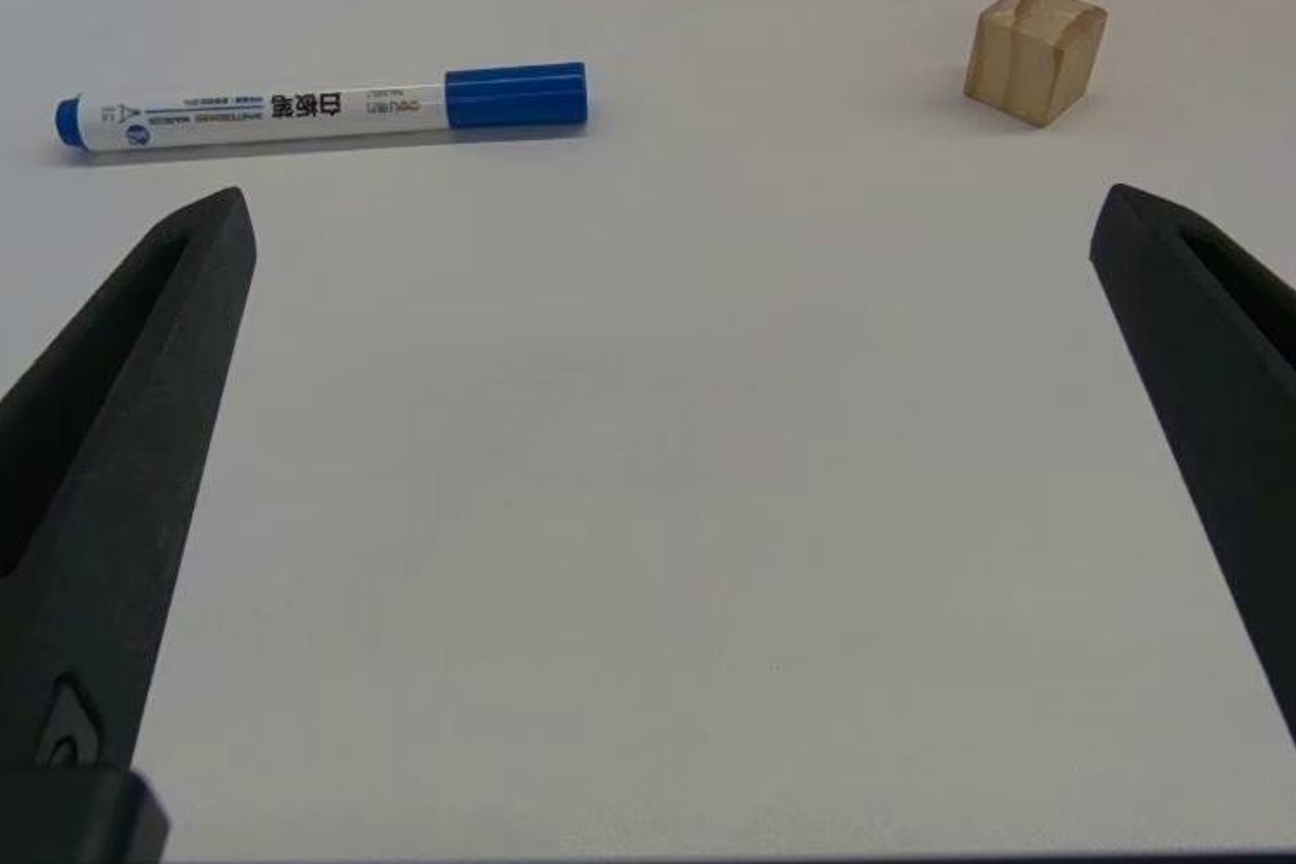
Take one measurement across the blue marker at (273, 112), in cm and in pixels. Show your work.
Actual size ~ 14.4 cm
Edges: (58, 126), (587, 92)
Size in the image = sqrt((587 - 58)**2 + (126 - 92)**2) = 530 px
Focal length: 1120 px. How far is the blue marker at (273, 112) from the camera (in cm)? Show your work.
Distance from the camera = focal length * actual size / size in the image = 1120 * 14.4 / 530 = 30.4 cm
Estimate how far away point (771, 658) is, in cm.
18.9
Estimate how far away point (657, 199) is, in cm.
28.3
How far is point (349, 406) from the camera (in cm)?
23.6
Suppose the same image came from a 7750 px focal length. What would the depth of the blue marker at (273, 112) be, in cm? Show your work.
Distance from the camera = focal length * actual size / size in the image = 7750 * 14.4 / 530 = 210.6 cm
